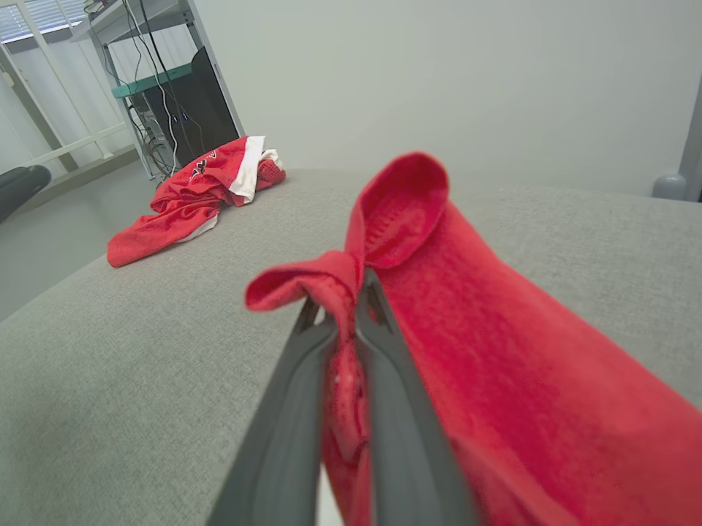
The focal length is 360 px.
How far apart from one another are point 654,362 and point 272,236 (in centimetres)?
30.1

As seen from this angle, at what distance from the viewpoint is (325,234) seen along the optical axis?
330 mm

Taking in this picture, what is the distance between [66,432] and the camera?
0.223 meters

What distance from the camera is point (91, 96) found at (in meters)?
2.506

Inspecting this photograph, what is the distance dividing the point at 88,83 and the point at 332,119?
2652 millimetres

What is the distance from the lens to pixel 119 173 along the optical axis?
244.1 centimetres

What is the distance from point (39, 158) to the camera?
2.279m

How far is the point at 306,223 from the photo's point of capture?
1.188ft

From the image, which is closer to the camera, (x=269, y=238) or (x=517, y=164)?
(x=269, y=238)

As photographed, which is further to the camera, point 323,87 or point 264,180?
point 323,87

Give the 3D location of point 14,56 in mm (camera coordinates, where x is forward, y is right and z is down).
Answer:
(2149, -2163, -1326)

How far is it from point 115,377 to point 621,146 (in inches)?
26.71

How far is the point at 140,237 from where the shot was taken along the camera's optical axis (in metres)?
0.390

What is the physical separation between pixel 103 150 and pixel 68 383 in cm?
302.0

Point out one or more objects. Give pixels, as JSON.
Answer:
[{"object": "red cloth", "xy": [469, 307]}]

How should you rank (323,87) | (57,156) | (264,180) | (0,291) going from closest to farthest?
(264,180) < (323,87) < (0,291) < (57,156)

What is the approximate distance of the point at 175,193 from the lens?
16.82 inches

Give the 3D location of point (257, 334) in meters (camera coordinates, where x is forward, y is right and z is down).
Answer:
(0.240, -0.063, 0.048)
